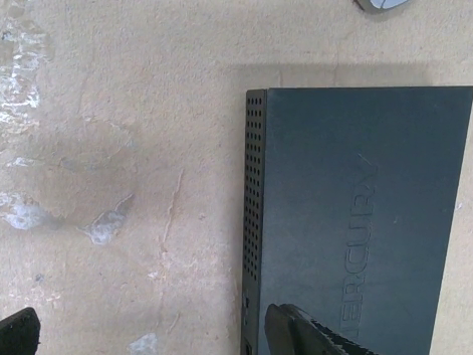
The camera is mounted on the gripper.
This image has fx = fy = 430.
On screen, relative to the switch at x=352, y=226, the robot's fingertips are lower.
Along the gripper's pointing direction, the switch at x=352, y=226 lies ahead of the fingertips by 5.7 cm.
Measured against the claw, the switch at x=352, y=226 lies right.
